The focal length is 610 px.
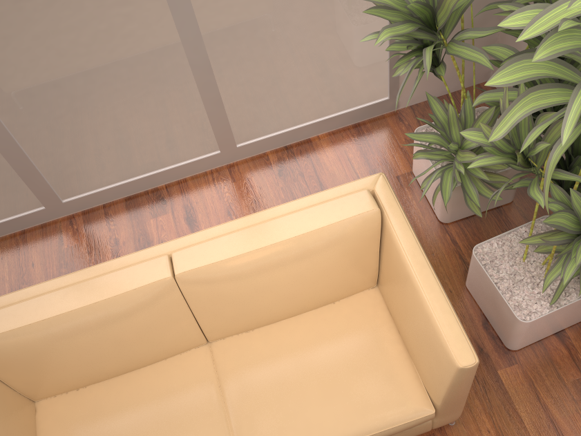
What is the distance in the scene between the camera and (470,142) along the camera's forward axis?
251 cm

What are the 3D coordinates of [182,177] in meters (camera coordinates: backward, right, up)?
(-3.59, -0.63, 0.23)

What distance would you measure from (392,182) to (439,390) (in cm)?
147

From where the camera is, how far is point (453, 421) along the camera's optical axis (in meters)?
2.54

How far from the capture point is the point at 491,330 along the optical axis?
9.18 ft

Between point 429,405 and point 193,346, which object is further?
point 193,346

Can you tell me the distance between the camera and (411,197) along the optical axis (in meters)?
3.30

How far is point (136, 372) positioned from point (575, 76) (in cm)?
192

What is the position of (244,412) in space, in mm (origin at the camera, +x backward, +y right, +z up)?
(-2313, -177, -752)

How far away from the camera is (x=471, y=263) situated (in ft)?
9.06

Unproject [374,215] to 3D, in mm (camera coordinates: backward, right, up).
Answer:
(-2278, 312, 7)

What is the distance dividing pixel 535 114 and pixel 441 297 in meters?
1.07

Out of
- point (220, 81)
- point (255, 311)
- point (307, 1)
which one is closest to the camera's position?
point (255, 311)

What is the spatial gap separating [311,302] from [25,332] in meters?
1.08

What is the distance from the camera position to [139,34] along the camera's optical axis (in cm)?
281

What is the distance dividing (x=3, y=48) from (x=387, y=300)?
1.94 m

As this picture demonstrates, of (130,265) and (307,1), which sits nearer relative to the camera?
(130,265)

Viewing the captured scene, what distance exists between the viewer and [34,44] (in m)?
2.70

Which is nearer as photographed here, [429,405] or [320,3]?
[429,405]

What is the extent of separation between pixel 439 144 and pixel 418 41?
44cm

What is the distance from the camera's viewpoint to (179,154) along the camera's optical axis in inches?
135

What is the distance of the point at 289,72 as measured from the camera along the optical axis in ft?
10.6

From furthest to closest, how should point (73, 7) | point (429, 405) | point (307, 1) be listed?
point (307, 1)
point (73, 7)
point (429, 405)
